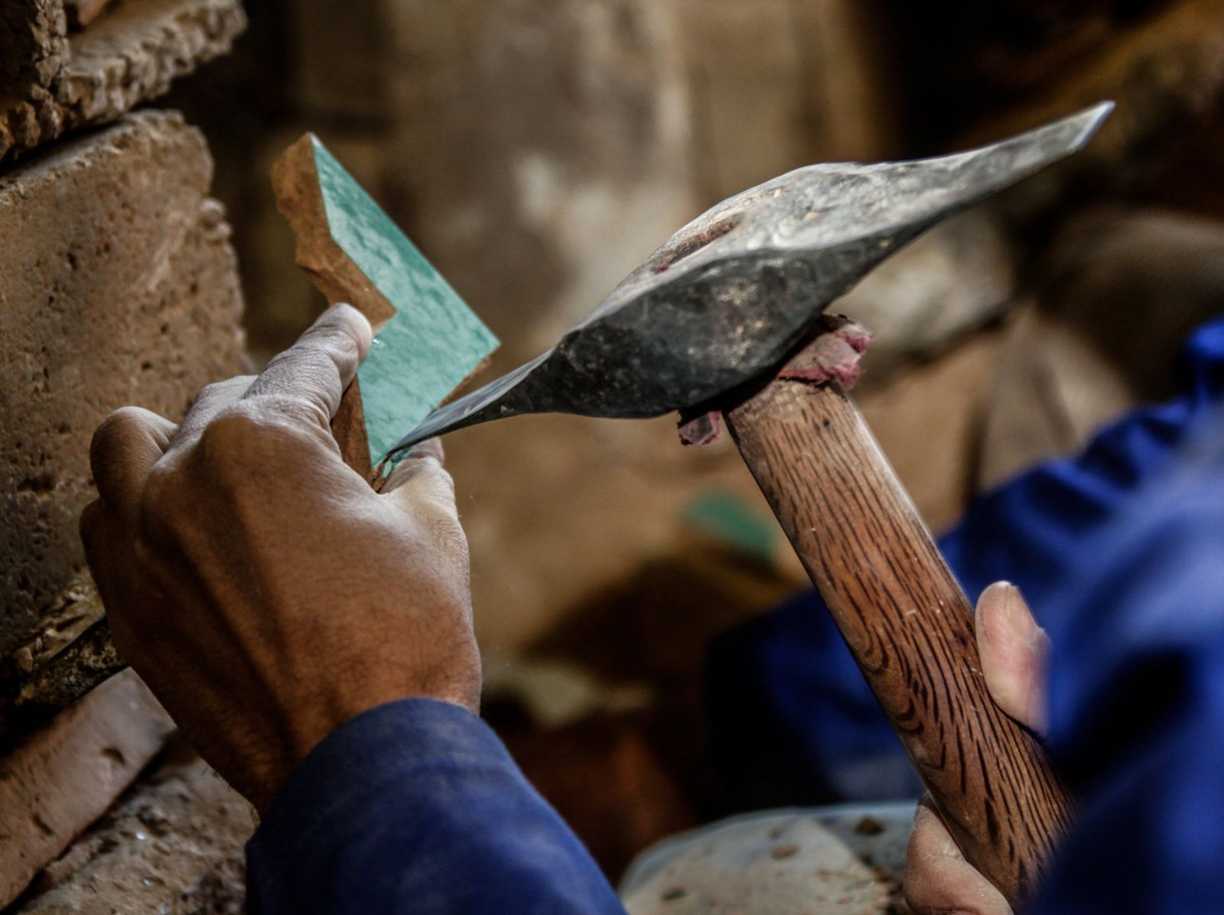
### For the surface at x=229, y=432 and the surface at x=200, y=343, which is farther from the camera?
surface at x=200, y=343

### Quick one: depth of the worn wooden shaft seen at x=903, y=625 in inches? Leave out the unit.
15.4

### Has the surface at x=378, y=241 got more than 40 inches of space between it and the camera?
no

### the surface at x=253, y=763 further than 6 inches from cam
yes

### What's the as-the-crow-flies distance from the worn wooden shaft seen at x=903, y=625 to the surface at x=200, y=343 in inches? Leave out the unit.
11.1

